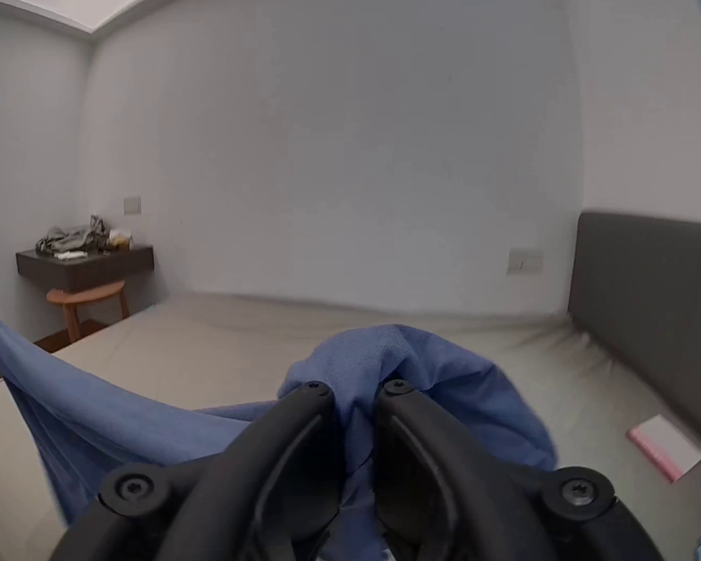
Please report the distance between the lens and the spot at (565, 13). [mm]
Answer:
Around 825 millimeters.
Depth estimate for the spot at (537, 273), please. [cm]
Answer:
Around 123 centimeters.
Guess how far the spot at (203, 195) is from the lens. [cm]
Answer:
Around 142 centimeters.
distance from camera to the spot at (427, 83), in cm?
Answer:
Around 110 centimeters.
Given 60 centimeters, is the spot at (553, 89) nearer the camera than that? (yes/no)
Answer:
No.
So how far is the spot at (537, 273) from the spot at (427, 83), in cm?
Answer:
Around 100 centimeters.
